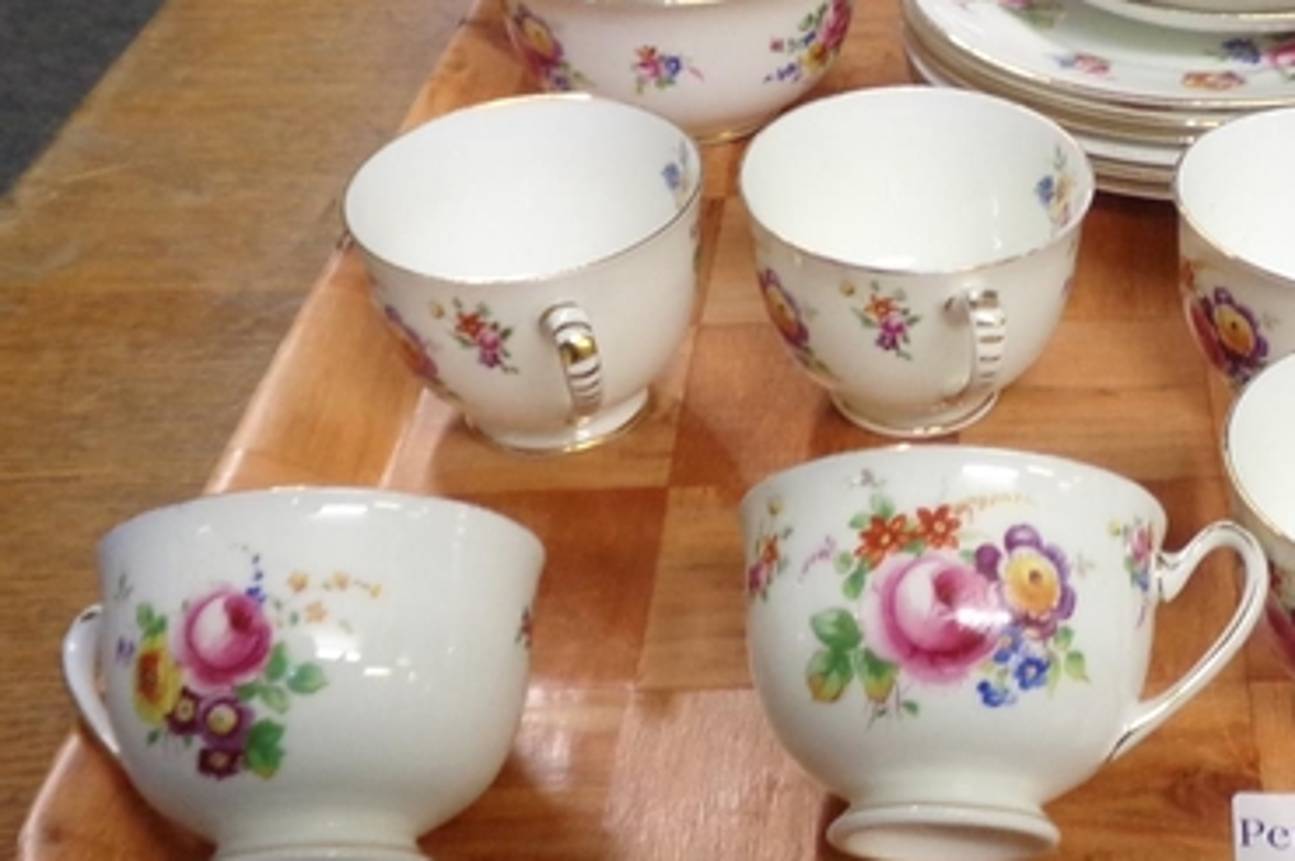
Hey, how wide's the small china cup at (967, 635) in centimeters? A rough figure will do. 9 cm
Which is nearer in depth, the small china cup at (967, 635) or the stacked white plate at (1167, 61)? the small china cup
